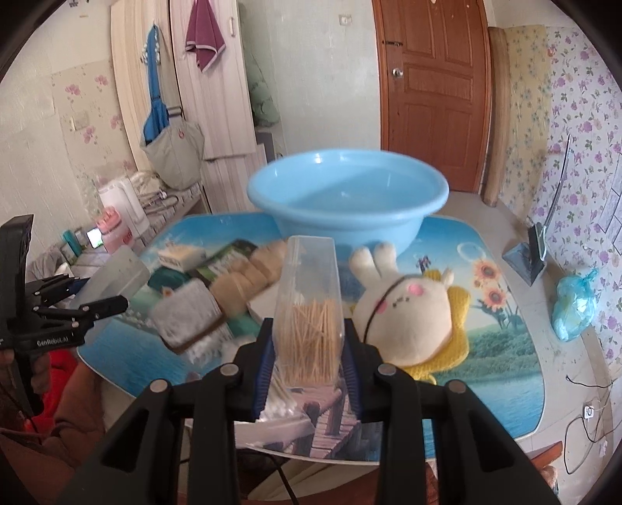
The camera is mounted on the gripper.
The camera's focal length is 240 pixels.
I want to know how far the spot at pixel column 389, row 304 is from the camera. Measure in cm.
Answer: 16.4 cm.
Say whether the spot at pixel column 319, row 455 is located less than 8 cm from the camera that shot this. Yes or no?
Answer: No.
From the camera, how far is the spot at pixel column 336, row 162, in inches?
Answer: 15.1 in.
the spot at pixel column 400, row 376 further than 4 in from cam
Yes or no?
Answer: No.
